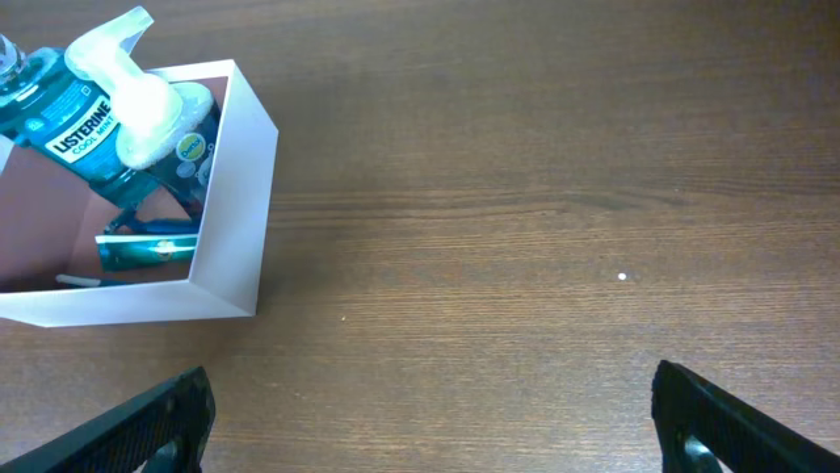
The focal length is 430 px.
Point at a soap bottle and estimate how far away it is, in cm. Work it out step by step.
Position in the image: (164, 112)
Edge pixels: (117, 139), (207, 89)
Span in the image = sqrt((207 - 117)^2 + (139 - 89)^2) = 103 px
Physical span: about 7.3 cm
Depth = focal length * physical span / span in the image = 430 * 7.3 / 103 = 30.5 cm
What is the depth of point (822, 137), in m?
0.361
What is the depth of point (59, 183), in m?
0.391
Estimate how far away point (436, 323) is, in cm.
33.2
